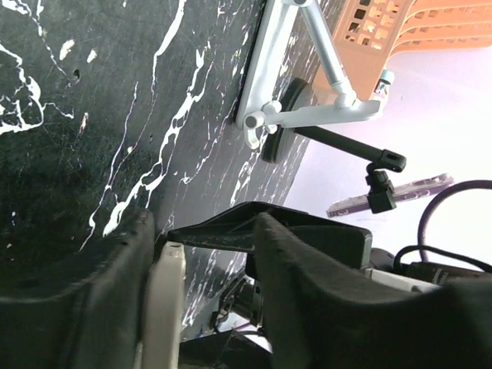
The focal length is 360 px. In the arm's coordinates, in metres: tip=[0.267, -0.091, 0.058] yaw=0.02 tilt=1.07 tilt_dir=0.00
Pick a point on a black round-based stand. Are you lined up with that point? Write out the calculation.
Black round-based stand: pixel (298, 97)
Spot straight below the gripper: (114, 174)
Offset right in the picture ~ 0.272 m
Offset up in the picture ~ -0.143 m, ignoring height (the point only appears above the landing spot because of the viewpoint)
Picture right, in the arm's axes = (cos(yaw), sin(yaw)) = (cos(0.02), sin(0.02)) = (1.000, 0.020)
Picture up, in the arm's axes = (-sin(yaw), cos(yaw)) = (-0.020, 1.000)
Move = offset right * picture right + offset up * picture up = 0.272 * (1.000, 0.020) + (-0.143) * (-0.020, 1.000) = (0.275, -0.138) m
Target = tip + move = (0.267, -0.091) + (0.275, -0.138) = (0.542, -0.229) m
Length of the move = sqrt(0.275**2 + (-0.138)**2) = 0.308 m
Lined up (within 0.02 m)? 0.308 >= 0.02, so no
